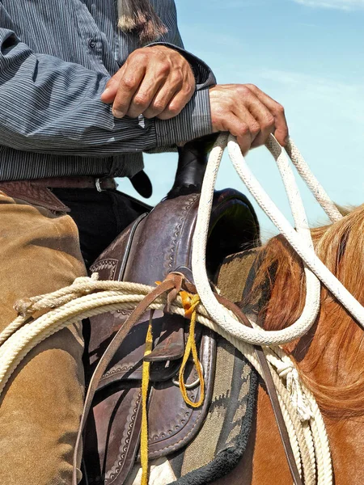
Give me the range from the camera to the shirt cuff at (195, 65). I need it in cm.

About 120.1 cm

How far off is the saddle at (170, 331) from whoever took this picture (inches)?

About 43.0 in

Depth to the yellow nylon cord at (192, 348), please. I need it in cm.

About 105.4 cm

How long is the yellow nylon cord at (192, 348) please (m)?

About 0.132 m

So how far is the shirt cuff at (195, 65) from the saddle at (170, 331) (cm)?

About 36.5 cm

